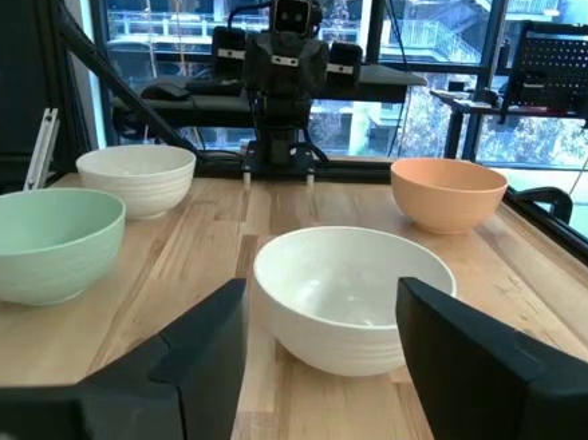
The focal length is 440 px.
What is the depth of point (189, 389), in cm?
6.1
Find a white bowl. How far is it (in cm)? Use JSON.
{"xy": [352, 294], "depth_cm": 38.6}
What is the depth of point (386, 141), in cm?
331.9
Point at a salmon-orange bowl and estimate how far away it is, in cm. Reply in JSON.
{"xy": [449, 191], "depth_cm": 51.9}
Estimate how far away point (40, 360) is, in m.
0.329
